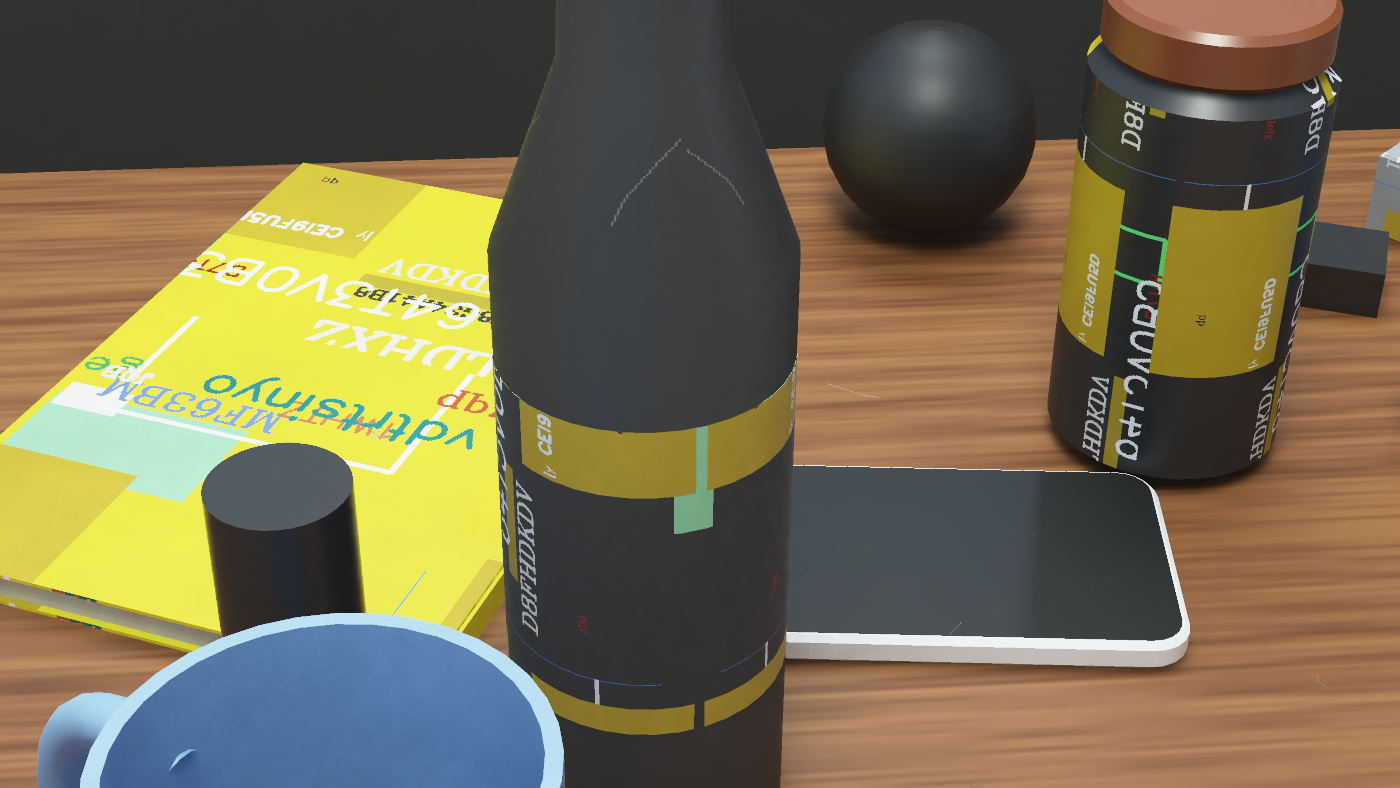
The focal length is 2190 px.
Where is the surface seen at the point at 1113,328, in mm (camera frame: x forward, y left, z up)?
(567, -107, 17)

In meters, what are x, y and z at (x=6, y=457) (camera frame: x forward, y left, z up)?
(0.581, 0.184, -0.017)

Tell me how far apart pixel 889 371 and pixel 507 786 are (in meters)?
0.282

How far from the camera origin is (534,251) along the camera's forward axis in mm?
399

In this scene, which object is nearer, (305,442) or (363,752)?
(363,752)

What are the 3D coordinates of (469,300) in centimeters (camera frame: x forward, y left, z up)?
(65.0, 6.8, 2.8)

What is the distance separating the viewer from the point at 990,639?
52.5 cm

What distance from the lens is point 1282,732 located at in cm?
51.0

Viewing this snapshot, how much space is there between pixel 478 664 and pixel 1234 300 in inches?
10.28

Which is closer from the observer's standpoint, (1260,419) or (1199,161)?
(1199,161)

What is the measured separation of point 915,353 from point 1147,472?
0.089 meters

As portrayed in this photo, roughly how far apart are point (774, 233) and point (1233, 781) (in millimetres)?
183

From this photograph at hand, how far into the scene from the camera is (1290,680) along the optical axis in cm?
52.5

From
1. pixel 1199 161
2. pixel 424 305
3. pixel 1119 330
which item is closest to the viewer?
pixel 1199 161

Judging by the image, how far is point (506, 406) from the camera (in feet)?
1.388

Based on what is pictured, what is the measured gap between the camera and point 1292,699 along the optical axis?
0.519 m

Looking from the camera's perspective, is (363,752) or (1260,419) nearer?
(363,752)

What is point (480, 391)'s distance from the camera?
61.0 cm

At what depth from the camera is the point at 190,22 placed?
3.356ft

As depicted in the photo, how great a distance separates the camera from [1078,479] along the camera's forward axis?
579mm

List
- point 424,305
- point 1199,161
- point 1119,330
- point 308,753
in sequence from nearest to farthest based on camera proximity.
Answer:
1. point 308,753
2. point 1199,161
3. point 1119,330
4. point 424,305

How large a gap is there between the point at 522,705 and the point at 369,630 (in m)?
0.032

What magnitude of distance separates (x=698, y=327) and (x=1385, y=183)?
375 mm
